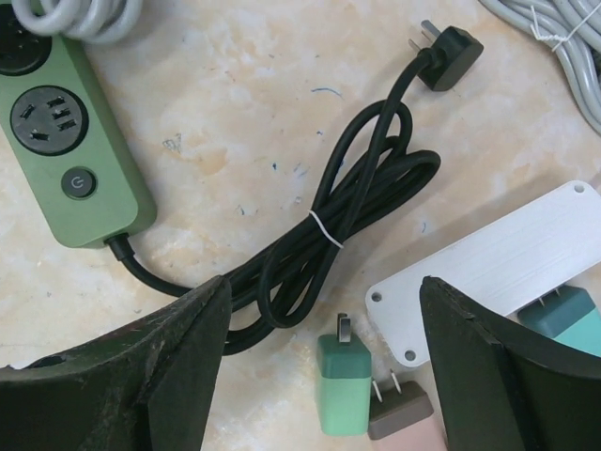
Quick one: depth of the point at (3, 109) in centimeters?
22.2 cm
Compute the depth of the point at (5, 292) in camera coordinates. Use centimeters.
24.5 cm
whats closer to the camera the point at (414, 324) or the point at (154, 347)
the point at (154, 347)
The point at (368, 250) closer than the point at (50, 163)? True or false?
false
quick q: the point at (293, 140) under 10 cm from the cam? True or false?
false
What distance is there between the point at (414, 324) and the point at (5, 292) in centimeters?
23.1 cm
